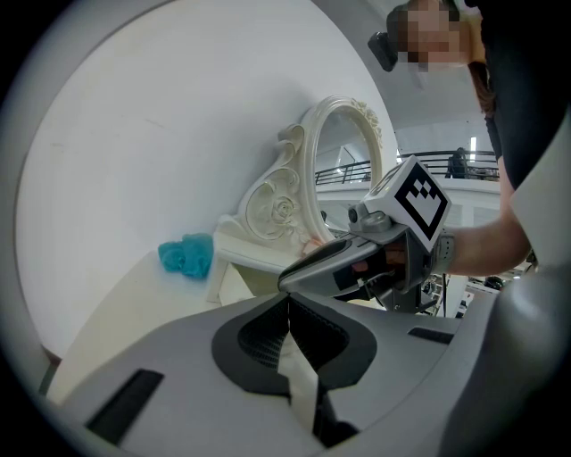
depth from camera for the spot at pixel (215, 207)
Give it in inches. 10.8 in
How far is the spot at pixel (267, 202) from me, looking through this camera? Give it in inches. 11.7 in
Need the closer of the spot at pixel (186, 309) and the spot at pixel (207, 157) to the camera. The spot at pixel (186, 309)
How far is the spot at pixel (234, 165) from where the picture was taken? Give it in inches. 11.2 in
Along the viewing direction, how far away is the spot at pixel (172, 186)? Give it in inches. 8.6 in
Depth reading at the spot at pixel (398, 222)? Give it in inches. 3.9 in
